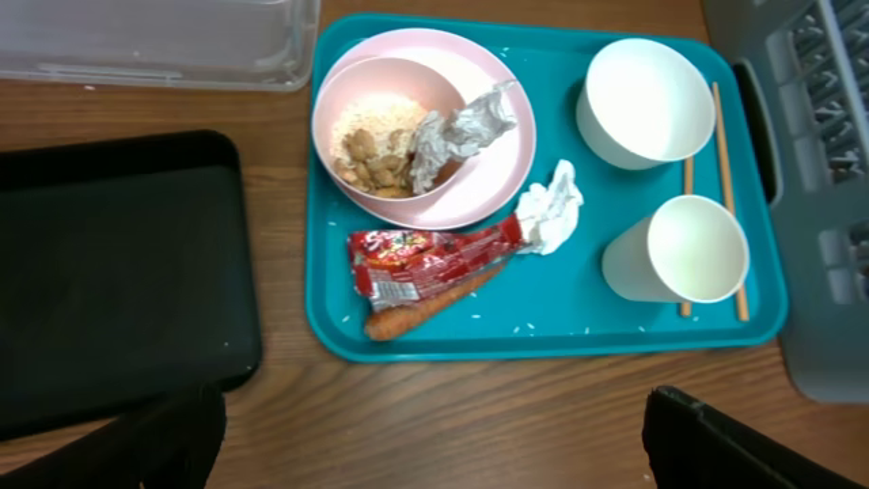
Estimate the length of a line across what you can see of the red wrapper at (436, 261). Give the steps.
Physical span: about 12.1 cm
Opposite edges: (355, 273), (515, 250)
Span in pixels = sqrt((515 - 355)^2 + (273 - 250)^2) = 162 px
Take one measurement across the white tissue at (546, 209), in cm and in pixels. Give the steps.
Physical span: about 5.0 cm
Opposite edges: (529, 190), (569, 235)
Span in pixels = sqrt((569 - 529)^2 + (235 - 190)^2) = 60 px
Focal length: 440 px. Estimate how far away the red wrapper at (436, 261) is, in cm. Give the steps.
Distance = focal length * physical span / span in pixels = 440 * 12.1 / 162 = 32.9 cm
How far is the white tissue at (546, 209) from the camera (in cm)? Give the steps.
Distance = focal length * physical span / span in pixels = 440 * 5.0 / 60 = 36.7 cm
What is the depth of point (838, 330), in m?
0.353
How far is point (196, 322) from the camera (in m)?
0.320
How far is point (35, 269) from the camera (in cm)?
31.2
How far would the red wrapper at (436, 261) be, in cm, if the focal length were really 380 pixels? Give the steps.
Distance = focal length * physical span / span in pixels = 380 * 12.1 / 162 = 28.4 cm
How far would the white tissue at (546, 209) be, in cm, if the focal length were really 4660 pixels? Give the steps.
Distance = focal length * physical span / span in pixels = 4660 * 5.0 / 60 = 388.3 cm
